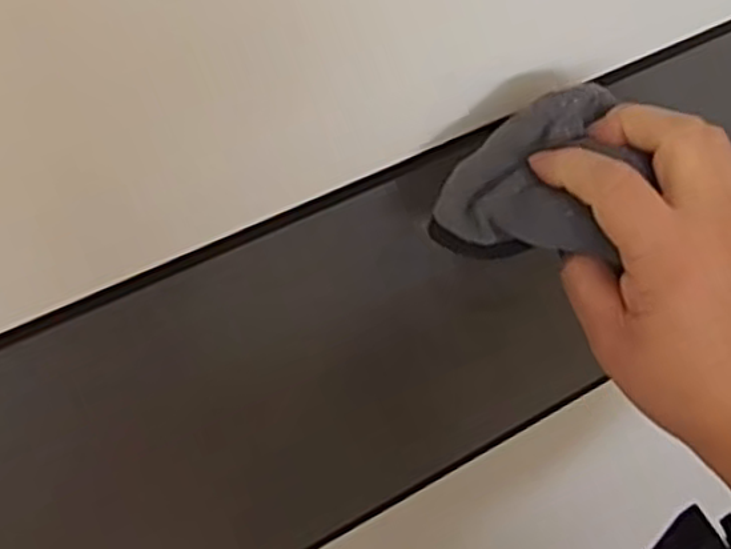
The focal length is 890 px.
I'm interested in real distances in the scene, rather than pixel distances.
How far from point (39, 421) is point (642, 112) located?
534 millimetres

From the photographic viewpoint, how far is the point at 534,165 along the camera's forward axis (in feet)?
1.104

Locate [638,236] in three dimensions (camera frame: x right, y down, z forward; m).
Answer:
(0.098, -0.014, 0.306)

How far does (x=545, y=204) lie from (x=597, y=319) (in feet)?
0.158

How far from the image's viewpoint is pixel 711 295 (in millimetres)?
300

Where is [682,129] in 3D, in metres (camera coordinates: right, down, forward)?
(0.116, -0.053, 0.306)

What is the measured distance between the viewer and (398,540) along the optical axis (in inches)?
44.11

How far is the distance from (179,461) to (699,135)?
55.6 cm

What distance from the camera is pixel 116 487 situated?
2.418ft

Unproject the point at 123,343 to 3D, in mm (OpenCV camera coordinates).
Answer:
(-174, 48, 751)

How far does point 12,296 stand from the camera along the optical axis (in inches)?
25.45

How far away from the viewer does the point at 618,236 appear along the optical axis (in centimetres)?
31.0

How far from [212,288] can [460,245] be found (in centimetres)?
46.7

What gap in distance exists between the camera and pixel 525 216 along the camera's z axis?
33.5cm

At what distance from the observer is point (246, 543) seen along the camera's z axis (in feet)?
2.540

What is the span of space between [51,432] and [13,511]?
0.180 ft

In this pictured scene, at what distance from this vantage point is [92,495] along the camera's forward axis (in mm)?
726
